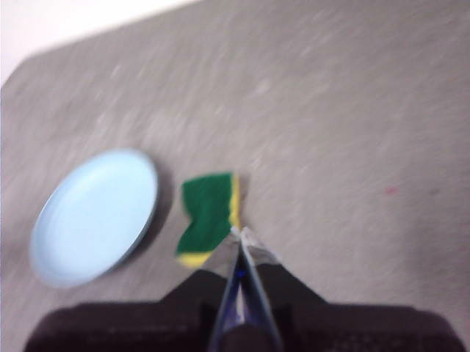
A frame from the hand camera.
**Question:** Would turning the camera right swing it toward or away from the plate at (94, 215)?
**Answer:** Away from.

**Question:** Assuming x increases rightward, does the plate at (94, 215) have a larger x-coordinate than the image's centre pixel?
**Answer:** No.

